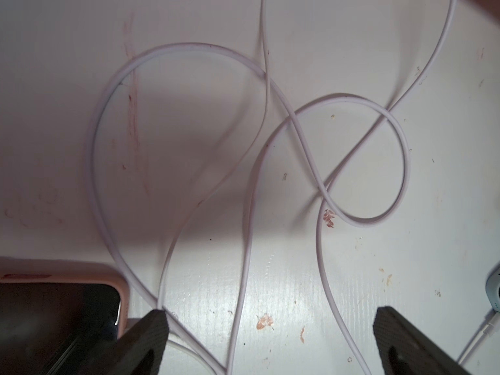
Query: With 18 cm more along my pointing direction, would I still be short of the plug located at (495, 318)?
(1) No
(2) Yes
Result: 1
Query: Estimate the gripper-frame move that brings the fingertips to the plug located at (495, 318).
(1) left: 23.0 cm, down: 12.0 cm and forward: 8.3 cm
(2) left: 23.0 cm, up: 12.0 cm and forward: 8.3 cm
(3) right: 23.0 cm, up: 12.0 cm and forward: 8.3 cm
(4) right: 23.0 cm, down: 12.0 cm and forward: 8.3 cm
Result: 4
